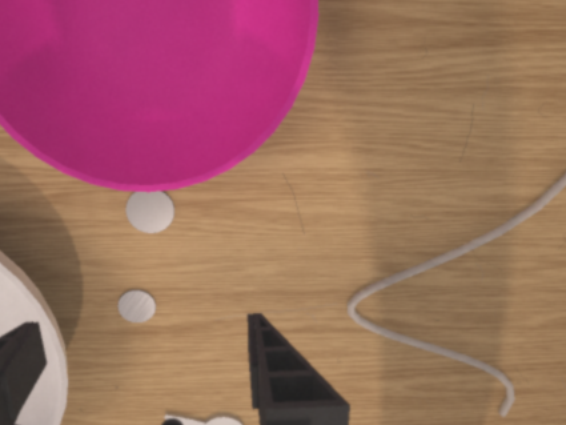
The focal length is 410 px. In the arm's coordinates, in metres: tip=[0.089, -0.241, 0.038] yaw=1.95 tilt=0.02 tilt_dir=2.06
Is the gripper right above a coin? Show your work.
Coin: at (149, 211)
Going straight down, the gripper lands at: (170, 240)
Error right in the picture ≈ -0.009 m
Error up in the picture ≈ 0.019 m
Picture right, in the arm's axes = (cos(yaw), sin(yaw)) = (cos(1.95), sin(1.95)) = (-0.370, 0.929)
Picture up, in the arm's axes = (-sin(yaw), cos(yaw)) = (-0.929, -0.370)
Move = error right × picture right + error up × picture up = -0.009 × (-0.370, 0.929) + 0.019 × (-0.929, -0.370) = (-0.014, -0.015) m
Target = tip + move = (0.089, -0.241) + (-0.014, -0.015) = (0.075, -0.256) m
Length of the move = √((-0.014)² + (-0.015)²) = 0.021 m
Lined up (within 0.02 m)? 0.021 ≥ 0.02, so no
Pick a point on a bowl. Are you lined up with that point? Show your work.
Bowl: at (133, 43)
Going straight down, the gripper lands at: (170, 240)
Error right in the picture ≈ -0.008 m
Error up in the picture ≈ 0.100 m
Picture right, in the arm's axes = (cos(yaw), sin(yaw)) = (cos(1.95), sin(1.95)) = (-0.370, 0.929)
Picture up, in the arm's axes = (-sin(yaw), cos(yaw)) = (-0.929, -0.370)
Move = error right × picture right + error up × picture up = -0.008 × (-0.370, 0.929) + 0.100 × (-0.929, -0.370) = (-0.090, -0.044) m
Target = tip + move = (0.089, -0.241) + (-0.090, -0.044) = (-0.001, -0.285) m
Length of the move = √((-0.090)² + (-0.044)²) = 0.100 m
Lined up (within 0.02 m)? 0.100 ≥ 0.02, so no
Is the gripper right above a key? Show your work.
Key: at (212, 424)
Going straight down, the gripper lands at: (170, 240)
Error right in the picture ≈ 0.017 m
Error up in the picture ≈ -0.125 m
Picture right, in the arm's axes = (cos(yaw), sin(yaw)) = (cos(1.95), sin(1.95)) = (-0.370, 0.929)
Picture up, in the arm's axes = (-sin(yaw), cos(yaw)) = (-0.929, -0.370)
Move = error right × picture right + error up × picture up = 0.017 × (-0.370, 0.929) + (-0.125) × (-0.929, -0.370) = (0.110, 0.062) m
Target = tip + move = (0.089, -0.241) + (0.110, 0.062) = (0.199, -0.179) m
Length of the move = √(0.110² + 0.062²) = 0.126 m
Lined up (within 0.02 m)? 0.126 ≥ 0.02, so no
